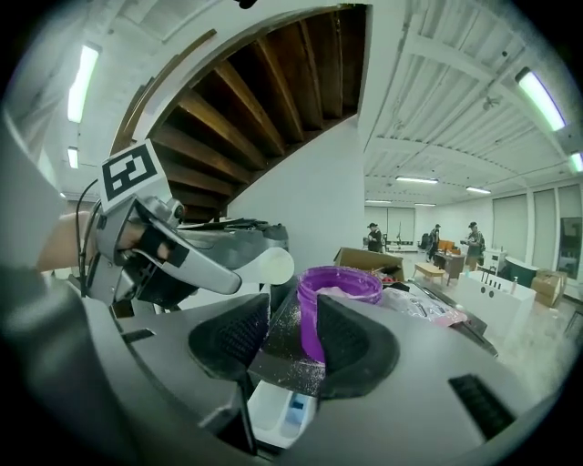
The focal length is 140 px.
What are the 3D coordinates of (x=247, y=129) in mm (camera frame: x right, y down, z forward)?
(-399, -882, 1039)

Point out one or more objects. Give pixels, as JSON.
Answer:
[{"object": "detergent drawer", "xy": [272, 414]}]

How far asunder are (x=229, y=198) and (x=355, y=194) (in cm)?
161.7

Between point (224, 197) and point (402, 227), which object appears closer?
point (224, 197)

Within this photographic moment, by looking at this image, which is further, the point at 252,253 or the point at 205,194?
the point at 205,194

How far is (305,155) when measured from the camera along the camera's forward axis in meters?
1.519

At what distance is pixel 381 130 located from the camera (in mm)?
1651

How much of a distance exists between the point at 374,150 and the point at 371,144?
146 mm

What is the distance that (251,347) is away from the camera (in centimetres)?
6.9

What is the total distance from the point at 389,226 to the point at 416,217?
1056 mm

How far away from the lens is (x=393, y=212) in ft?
13.207

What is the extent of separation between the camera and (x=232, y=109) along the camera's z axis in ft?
2.536

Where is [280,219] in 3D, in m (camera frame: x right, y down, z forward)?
(-0.146, -0.106, 1.658)

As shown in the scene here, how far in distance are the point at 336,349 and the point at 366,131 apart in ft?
7.165

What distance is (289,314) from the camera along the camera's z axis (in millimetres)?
374

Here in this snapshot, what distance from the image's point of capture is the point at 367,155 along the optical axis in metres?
2.360

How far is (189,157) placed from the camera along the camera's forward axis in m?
0.870

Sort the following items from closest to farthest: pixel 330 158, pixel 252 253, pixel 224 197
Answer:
pixel 252 253
pixel 330 158
pixel 224 197
